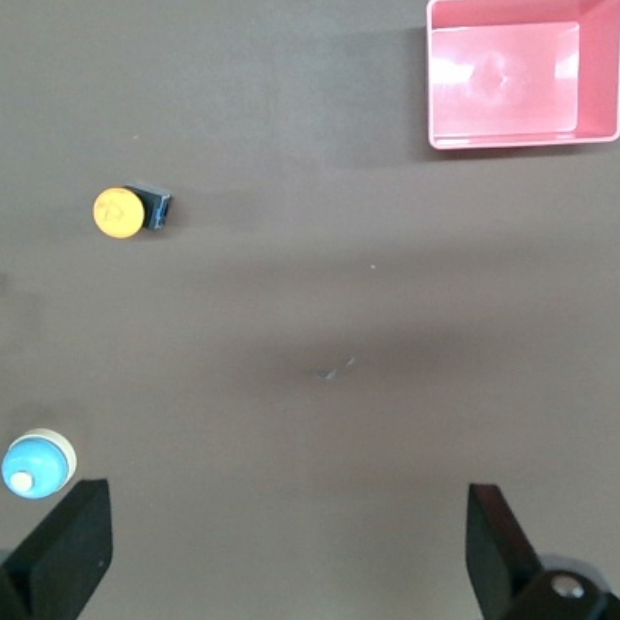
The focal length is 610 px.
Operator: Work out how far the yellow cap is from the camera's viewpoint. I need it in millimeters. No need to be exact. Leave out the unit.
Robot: 466
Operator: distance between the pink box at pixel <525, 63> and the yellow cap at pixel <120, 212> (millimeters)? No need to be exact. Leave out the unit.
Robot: 353
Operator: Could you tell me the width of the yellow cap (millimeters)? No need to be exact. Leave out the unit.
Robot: 39
